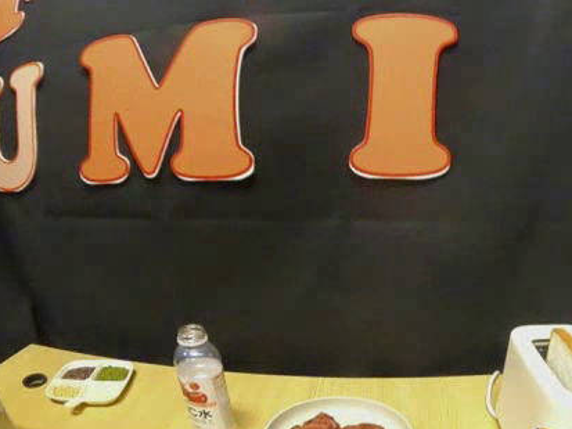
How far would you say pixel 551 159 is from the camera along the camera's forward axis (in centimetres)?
64.0

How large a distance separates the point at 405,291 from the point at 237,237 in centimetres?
31.1

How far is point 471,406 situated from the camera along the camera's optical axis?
1.920 feet

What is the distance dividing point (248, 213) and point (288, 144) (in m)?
0.149

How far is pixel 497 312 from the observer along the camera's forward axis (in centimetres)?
70.9

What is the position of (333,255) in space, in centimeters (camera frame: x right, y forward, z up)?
(7.9, 75.4, -7.9)

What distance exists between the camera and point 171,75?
2.436ft

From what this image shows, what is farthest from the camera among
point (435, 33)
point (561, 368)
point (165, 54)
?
point (165, 54)

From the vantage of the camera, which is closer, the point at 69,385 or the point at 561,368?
the point at 561,368

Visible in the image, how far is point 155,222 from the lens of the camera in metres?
0.807

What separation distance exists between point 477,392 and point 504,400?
133 millimetres

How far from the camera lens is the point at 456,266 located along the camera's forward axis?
28.00 inches

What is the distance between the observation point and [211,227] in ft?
2.585

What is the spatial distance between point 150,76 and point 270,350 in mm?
609

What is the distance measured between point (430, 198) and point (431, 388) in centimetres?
36.2

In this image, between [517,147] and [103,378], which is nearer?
[517,147]

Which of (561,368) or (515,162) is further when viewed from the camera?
(515,162)

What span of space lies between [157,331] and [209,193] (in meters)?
0.339

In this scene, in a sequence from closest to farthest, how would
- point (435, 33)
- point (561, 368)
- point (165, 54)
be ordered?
point (561, 368), point (435, 33), point (165, 54)

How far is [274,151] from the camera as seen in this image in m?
0.739

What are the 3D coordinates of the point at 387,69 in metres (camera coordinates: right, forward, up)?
(0.151, 0.678, 0.268)

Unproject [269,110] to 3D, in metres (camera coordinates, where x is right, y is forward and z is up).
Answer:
(-0.034, 0.726, 0.194)

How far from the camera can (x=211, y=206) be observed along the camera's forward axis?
780mm
